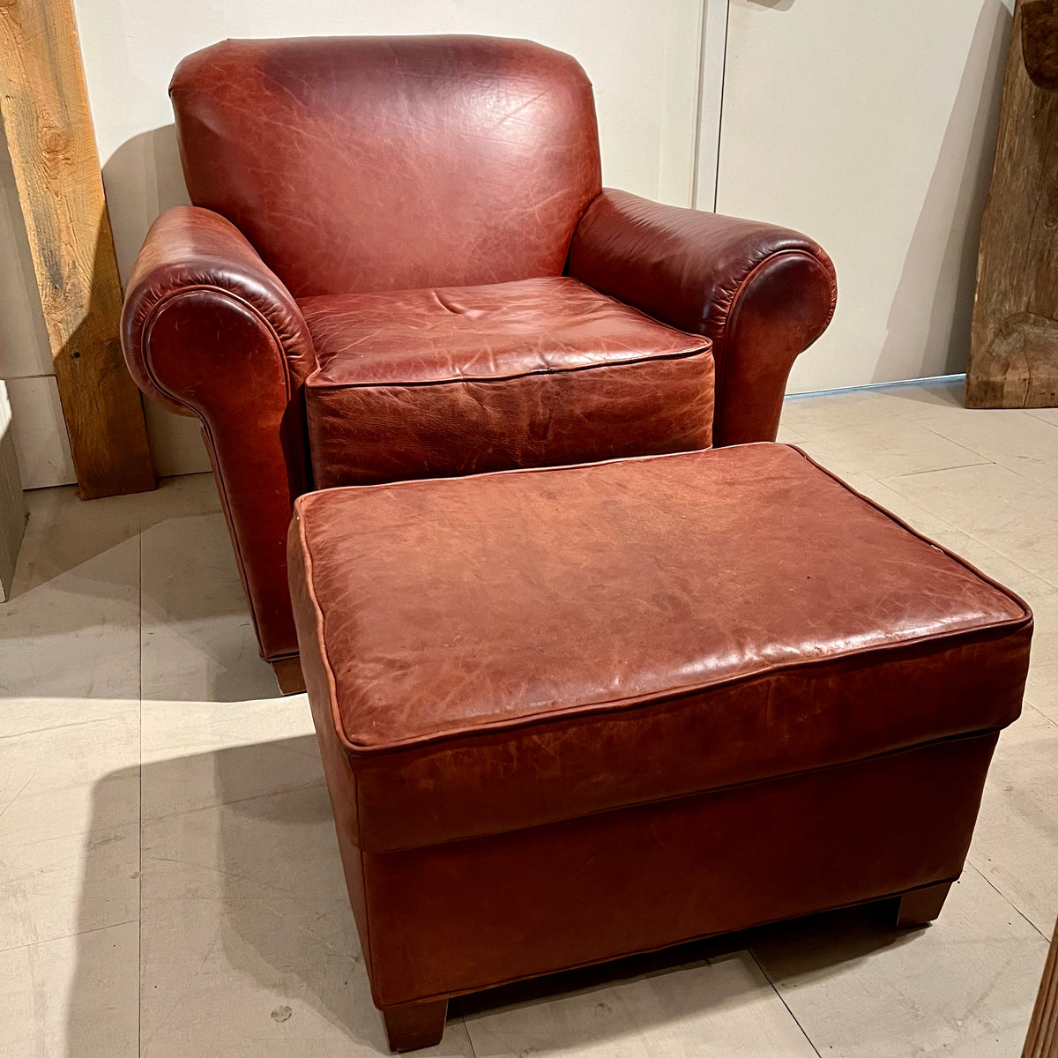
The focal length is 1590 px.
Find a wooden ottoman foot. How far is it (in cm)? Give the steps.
Location: (414, 1024)
Edge pixels: (386, 1033), (446, 1014)
Size in the image = √((446 − 386)² + (1033 − 1014)²) = 63 px
Actual size ≈ 5.9 cm
Distance = focal length × actual size / size in the image = 1590 × 5.9 / 63 = 148.9 cm
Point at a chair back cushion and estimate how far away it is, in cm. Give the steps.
Location: (391, 157)
Edge pixels: (182, 141), (598, 173)
Size in the image = √((598 − 182)² + (173 − 141)²) = 417 px
Actual size ≈ 63.4 cm
Distance = focal length × actual size / size in the image = 1590 × 63.4 / 417 = 241.7 cm
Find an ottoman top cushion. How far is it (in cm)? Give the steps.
Location: (640, 623)
Edge pixels: (301, 618), (1026, 634)
Size in the image = √((1026 − 301)² + (634 − 618)²) = 725 px
Actual size ≈ 65.5 cm
Distance = focal length × actual size / size in the image = 1590 × 65.5 / 725 = 143.6 cm
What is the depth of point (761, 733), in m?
1.40
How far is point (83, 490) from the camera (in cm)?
270.6
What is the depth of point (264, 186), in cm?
234.0
